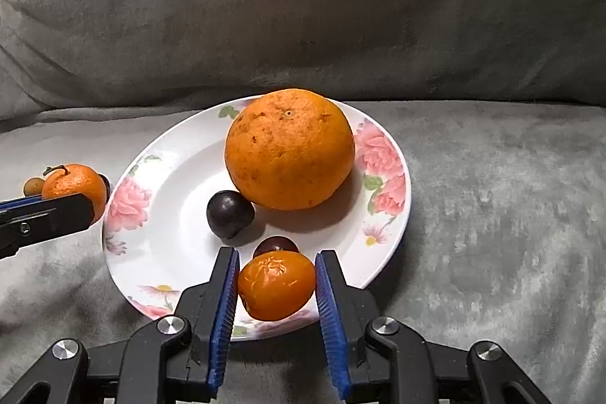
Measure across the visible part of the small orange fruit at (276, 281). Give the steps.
Real size ≈ 2.4 cm
Edges: (276, 250), (276, 321)
Apparent size = 321 - 250 = 71 px
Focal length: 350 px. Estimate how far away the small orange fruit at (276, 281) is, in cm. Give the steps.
Depth = focal length * real size / apparent size = 350 * 2.4 / 71 = 11.8 cm
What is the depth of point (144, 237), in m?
0.20
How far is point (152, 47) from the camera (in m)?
0.28
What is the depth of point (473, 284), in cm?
14.9
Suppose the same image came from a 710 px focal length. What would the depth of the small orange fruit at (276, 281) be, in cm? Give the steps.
Depth = focal length * real size / apparent size = 710 * 2.4 / 71 = 24.0 cm
